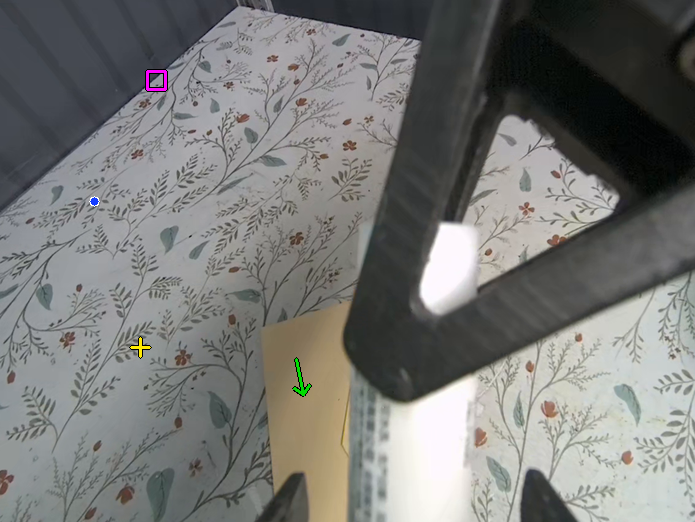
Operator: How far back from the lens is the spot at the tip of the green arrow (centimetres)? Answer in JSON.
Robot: {"result_cm": 33.4}
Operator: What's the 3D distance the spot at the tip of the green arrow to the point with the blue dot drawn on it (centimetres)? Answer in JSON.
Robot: {"result_cm": 33.5}
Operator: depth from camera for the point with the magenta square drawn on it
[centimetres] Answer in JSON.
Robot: {"result_cm": 61.6}
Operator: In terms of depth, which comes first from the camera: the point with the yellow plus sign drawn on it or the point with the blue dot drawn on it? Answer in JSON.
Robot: {"result": "point with the yellow plus sign drawn on it"}
